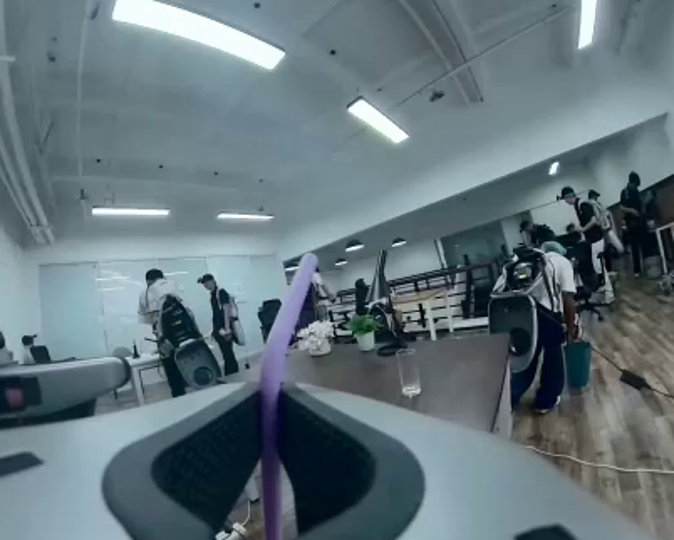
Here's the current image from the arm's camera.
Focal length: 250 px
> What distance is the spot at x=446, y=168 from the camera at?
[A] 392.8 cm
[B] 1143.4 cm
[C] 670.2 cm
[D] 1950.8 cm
A
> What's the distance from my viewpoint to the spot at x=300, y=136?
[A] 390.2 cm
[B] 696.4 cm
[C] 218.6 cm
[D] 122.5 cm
A
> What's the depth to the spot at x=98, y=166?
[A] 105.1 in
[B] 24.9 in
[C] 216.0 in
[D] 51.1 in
A
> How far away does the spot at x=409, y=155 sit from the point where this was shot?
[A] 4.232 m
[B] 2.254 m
A
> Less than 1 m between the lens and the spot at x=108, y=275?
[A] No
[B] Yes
A
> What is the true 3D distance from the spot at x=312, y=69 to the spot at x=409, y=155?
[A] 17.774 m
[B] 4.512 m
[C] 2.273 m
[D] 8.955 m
C
